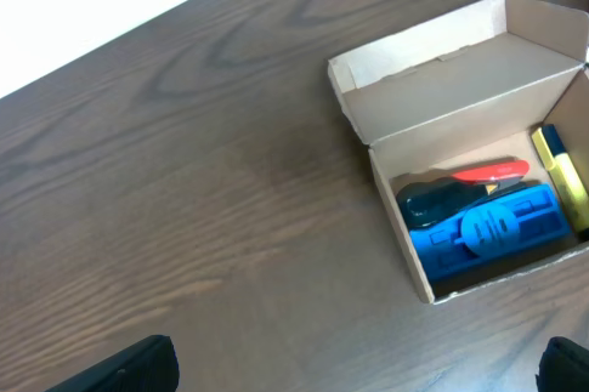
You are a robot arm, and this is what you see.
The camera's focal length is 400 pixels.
The gap from the gripper tips to the blue case at pixel (516,222) is around 12.4 in.
